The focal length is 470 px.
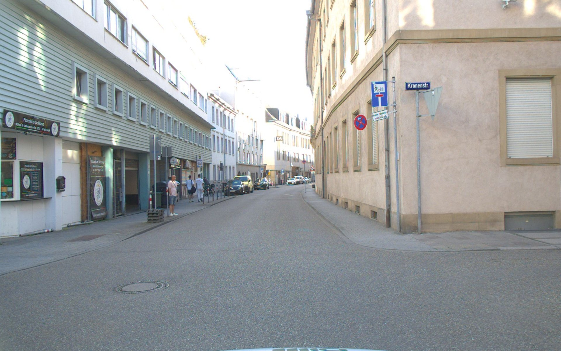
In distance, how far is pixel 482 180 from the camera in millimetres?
12340

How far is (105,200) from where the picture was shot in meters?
19.9

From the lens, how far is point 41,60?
46.4 feet

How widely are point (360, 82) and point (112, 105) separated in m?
10.4

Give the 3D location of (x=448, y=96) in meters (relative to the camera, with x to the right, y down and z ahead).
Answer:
(4.26, -1.90, 12.29)

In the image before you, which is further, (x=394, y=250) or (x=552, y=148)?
(x=552, y=148)

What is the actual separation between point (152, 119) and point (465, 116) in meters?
18.1

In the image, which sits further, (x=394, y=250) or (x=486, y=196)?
(x=486, y=196)

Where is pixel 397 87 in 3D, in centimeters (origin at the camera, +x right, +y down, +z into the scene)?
(299, -216, 1256)

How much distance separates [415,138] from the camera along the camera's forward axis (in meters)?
12.2

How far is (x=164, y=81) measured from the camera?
1186 inches

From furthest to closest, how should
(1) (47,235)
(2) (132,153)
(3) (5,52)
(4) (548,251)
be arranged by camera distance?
(2) (132,153), (1) (47,235), (3) (5,52), (4) (548,251)

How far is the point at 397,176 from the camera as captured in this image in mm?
12847

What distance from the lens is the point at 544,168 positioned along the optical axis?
12.4 metres

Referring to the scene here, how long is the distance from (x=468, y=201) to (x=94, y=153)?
14.4 m

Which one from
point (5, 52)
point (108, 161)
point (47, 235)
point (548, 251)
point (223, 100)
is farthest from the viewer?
point (223, 100)

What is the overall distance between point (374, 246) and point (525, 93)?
6.02 meters

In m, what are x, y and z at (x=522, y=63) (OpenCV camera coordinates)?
(6.21, -2.73, 12.33)

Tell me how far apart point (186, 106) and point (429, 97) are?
27878mm

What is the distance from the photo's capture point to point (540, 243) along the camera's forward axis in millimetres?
9976

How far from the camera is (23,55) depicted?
13188 mm

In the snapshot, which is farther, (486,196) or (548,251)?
(486,196)

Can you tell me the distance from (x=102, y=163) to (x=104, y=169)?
471mm
